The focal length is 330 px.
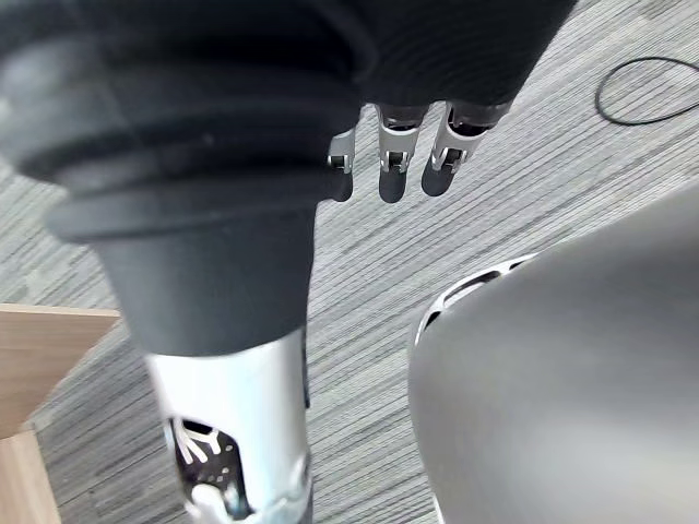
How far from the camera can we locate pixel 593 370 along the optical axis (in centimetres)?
8.6

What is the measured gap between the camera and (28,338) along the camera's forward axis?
58.9 centimetres

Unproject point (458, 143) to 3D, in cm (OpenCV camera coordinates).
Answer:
(4.7, -5.2, 13.2)

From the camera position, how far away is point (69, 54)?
41 mm

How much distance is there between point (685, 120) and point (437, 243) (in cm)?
45.7

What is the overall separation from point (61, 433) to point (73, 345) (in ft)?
0.868

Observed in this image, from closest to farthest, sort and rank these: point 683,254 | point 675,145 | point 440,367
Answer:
point 683,254 → point 440,367 → point 675,145

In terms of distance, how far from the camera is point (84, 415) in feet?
2.558

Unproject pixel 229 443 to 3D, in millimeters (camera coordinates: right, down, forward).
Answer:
(-20, 31, 61)

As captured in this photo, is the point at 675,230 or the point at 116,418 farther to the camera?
the point at 116,418

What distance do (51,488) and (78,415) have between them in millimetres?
191

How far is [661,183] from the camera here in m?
0.534

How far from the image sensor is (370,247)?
650 mm

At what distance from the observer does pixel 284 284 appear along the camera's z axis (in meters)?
0.061

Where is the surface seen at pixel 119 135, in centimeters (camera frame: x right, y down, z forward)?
(-3.1, -1.9, 4.6)

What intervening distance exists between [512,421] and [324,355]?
566mm

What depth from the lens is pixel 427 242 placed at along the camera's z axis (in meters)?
0.621

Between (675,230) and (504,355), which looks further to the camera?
(504,355)

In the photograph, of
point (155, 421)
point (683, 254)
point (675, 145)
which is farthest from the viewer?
point (155, 421)

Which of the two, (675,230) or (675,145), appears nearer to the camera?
(675,230)

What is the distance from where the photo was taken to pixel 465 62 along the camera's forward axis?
0.217 feet

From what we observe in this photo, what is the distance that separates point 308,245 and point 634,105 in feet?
2.485

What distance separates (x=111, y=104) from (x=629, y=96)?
78.4 centimetres
